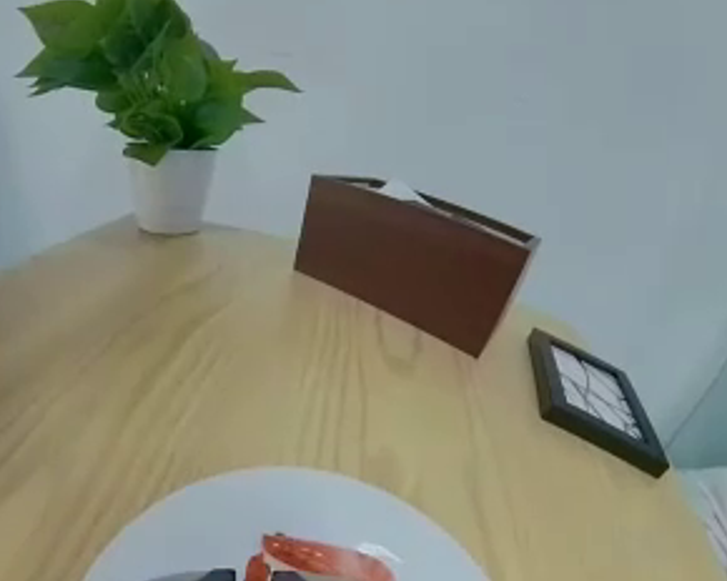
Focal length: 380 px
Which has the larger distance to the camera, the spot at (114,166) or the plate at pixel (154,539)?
The spot at (114,166), by depth.
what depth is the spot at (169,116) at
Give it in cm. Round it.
35 cm or so.
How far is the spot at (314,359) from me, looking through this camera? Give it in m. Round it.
It's 0.25 m away.
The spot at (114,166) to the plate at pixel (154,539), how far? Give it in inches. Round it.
approx 36 in
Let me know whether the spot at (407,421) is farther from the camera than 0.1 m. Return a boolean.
True
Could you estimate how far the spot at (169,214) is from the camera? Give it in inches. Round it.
Maybe 16 in.
